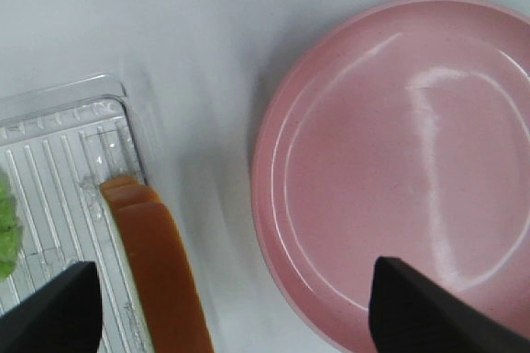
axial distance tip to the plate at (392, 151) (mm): 158
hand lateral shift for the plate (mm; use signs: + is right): +98
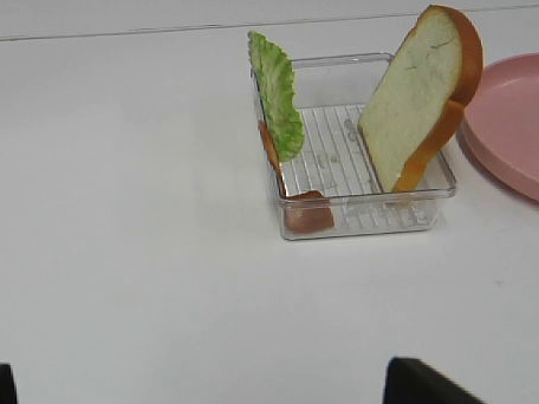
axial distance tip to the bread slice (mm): 366
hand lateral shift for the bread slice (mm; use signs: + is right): +173
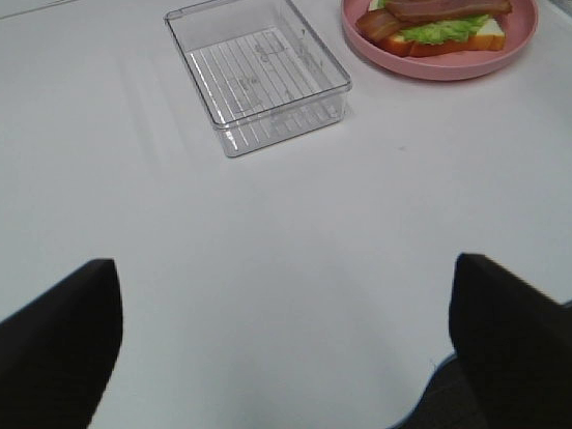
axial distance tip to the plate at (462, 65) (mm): 396
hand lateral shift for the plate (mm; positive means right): +179
